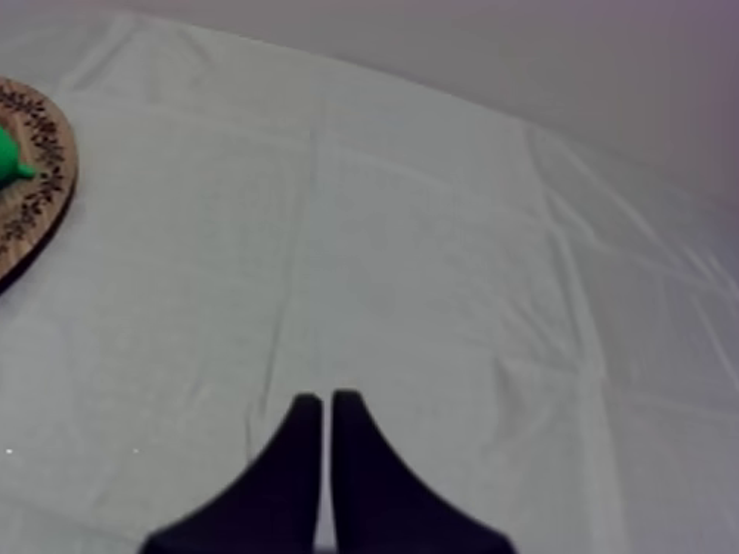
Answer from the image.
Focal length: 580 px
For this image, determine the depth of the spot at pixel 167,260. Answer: 0.348 meters
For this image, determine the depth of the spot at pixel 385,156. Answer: 0.494 meters
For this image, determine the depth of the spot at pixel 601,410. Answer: 0.353 meters
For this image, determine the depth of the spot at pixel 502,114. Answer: 0.622 meters
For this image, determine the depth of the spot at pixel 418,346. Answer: 0.352 meters
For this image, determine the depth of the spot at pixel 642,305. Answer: 0.451 meters
